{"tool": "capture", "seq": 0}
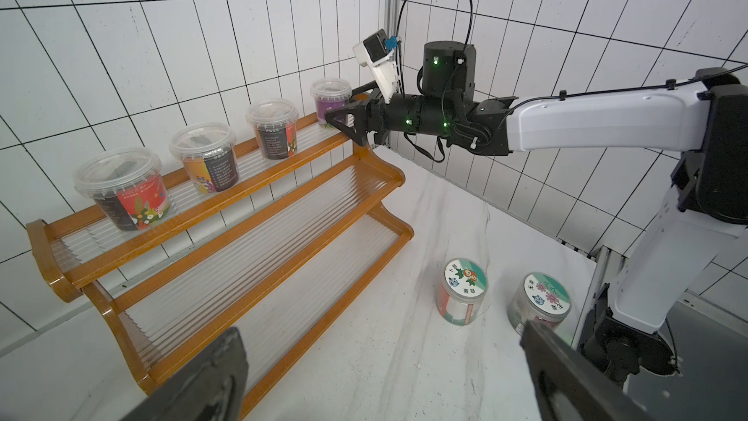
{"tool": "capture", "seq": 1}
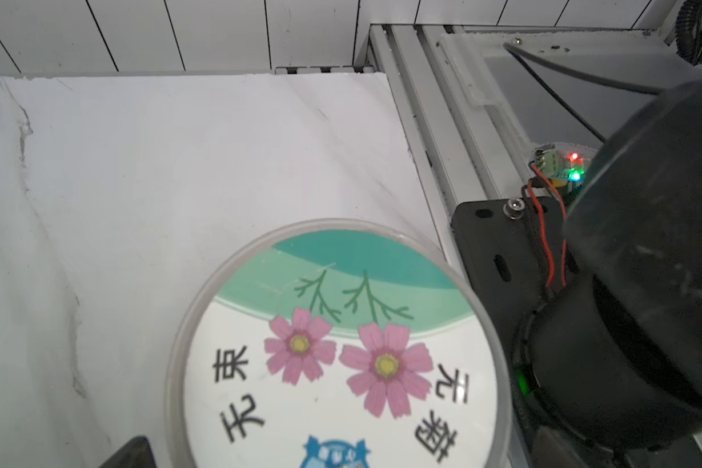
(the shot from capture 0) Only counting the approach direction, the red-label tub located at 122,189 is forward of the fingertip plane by 18 centimeters.
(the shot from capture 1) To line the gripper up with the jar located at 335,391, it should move 0 centimeters to the left and 2 centimeters up.
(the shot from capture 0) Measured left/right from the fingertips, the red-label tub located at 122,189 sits 25 centimeters to the left.
